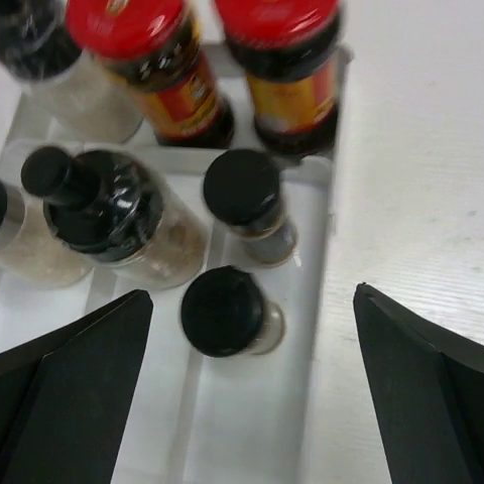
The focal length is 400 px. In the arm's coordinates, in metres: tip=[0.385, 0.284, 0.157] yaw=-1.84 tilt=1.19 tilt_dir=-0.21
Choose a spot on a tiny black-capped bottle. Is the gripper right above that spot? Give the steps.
Tiny black-capped bottle: pixel (225, 311)
Spot straight below the gripper: (265, 310)
Gap right in the picture ~ -0.018 m
Gap up in the picture ~ 0.000 m
Picture right, in the arm's axes = (cos(yaw), sin(yaw)) = (cos(-1.84), sin(-1.84)) = (-0.266, -0.964)
Picture up, in the arm's axes = (-sin(yaw), cos(yaw)) = (0.964, -0.266)
Move = gap right * picture right + gap up * picture up = -0.018 * (-0.266, -0.964) + 0.000 * (0.964, -0.266) = (0.005, 0.017) m
New position = tip + move = (0.385, 0.284) + (0.005, 0.017) = (0.390, 0.301) m
Length of the move = sqrt(0.005**2 + 0.017**2) = 0.018 m
Lined up (within 0.02 m)? 0.018 < 0.02, so yes
